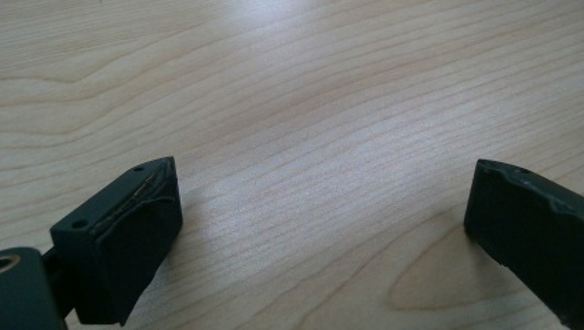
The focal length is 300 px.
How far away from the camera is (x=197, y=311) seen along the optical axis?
0.086 meters

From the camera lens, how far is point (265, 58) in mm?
126

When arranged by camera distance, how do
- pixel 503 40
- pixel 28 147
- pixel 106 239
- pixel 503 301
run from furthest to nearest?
pixel 503 40
pixel 28 147
pixel 503 301
pixel 106 239

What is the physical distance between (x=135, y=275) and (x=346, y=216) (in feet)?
0.203

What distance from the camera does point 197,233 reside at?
9.5 centimetres

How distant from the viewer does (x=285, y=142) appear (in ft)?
0.358

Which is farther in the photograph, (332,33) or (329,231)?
(332,33)

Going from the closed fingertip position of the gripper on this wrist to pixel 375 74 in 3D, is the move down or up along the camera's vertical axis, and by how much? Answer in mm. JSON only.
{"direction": "up", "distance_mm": 39}

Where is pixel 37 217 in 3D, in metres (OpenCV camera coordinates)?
(-0.084, 0.017, 0.097)

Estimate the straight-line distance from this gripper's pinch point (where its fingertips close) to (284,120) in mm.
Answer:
23

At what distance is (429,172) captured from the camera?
104mm

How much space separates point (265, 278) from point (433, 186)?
6.4 cm

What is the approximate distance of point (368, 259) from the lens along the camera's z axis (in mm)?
92

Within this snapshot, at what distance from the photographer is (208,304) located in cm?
8.7

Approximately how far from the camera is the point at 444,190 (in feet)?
0.333

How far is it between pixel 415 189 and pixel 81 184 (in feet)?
0.375

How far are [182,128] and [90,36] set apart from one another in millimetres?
68

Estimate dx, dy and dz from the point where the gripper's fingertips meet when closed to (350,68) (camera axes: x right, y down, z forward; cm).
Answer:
(1.4, -4.2, 1.2)

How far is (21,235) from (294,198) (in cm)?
8.8

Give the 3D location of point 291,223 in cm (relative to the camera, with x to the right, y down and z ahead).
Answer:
(0.0, 1.9, 9.7)

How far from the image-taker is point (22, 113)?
114mm

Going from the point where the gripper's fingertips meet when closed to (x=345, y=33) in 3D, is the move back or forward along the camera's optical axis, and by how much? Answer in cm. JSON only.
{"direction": "forward", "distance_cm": 2.0}

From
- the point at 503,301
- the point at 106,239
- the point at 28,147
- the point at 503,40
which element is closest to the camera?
the point at 106,239

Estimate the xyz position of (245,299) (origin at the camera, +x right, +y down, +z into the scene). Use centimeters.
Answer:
(-1.4, 3.9, 8.7)

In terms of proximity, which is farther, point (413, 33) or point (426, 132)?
point (413, 33)

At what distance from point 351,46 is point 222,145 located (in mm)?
70
